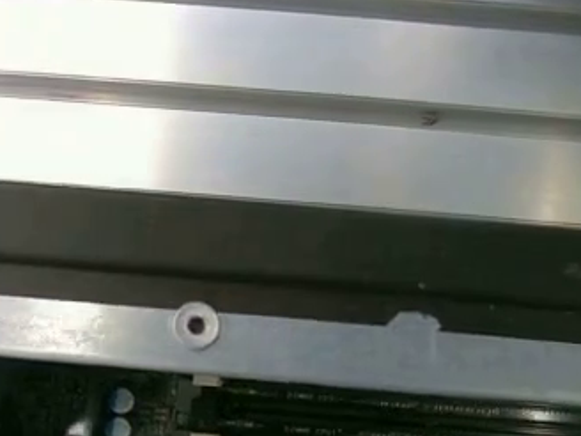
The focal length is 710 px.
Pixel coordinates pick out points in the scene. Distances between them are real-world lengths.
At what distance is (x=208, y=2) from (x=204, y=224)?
210mm

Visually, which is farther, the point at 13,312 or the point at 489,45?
the point at 489,45

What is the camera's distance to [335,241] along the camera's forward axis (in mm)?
74

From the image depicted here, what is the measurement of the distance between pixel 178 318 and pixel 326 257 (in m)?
0.02

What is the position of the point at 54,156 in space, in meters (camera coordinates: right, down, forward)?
(-0.085, -0.022, 0.253)

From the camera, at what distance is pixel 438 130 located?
0.27 metres

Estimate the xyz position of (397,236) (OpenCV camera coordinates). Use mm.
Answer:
(11, 2, 75)

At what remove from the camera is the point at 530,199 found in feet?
0.86

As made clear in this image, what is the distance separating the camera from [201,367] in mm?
73

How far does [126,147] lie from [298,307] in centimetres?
19.4

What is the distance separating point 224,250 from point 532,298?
0.107 feet

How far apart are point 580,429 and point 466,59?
0.14 m

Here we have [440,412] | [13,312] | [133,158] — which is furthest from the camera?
[133,158]

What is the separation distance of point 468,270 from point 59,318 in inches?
1.71

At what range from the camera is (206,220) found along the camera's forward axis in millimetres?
74

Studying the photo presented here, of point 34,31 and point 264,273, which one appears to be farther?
point 34,31

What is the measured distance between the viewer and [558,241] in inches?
2.97

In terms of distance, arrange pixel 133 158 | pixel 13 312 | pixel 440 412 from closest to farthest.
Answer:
1. pixel 13 312
2. pixel 440 412
3. pixel 133 158

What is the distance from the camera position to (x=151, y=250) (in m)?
0.07

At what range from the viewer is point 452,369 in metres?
0.07

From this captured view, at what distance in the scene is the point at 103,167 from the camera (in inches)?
9.97

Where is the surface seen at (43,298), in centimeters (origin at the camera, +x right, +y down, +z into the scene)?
(-2.6, 0.9, 7.3)

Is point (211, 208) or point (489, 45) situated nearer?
point (211, 208)
